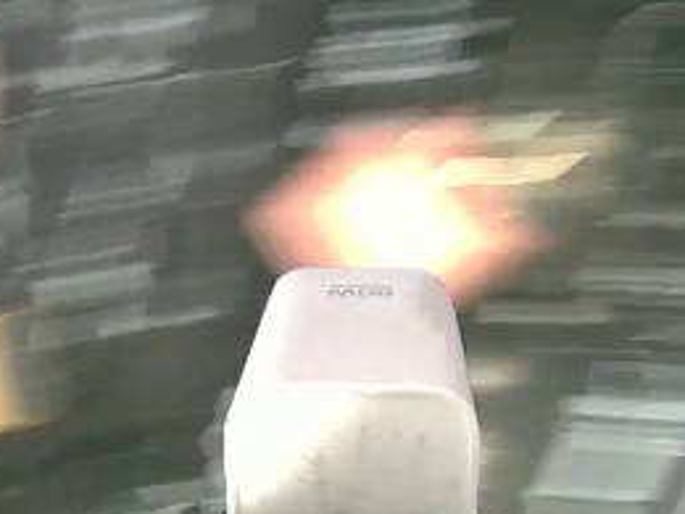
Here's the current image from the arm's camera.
In camera coordinates, the spot at pixel (54, 212) has a depth of 35.5 cm.
From the spot at pixel (209, 114) to the spot at pixel (72, 262) it is 7.5 cm.
Looking at the spot at pixel (209, 114) and the spot at pixel (633, 185), what sits nearer the lens is the spot at pixel (633, 185).
The spot at pixel (575, 209) sits 26.6 cm from the camera.
Going straight from the spot at pixel (54, 212) to the spot at pixel (633, 185) covers 19.5 cm.
The spot at pixel (575, 209) and the spot at pixel (43, 151) are 18.3 cm apart.
Seen from the camera, the spot at pixel (175, 109) lies at a depth of 32.6 cm.
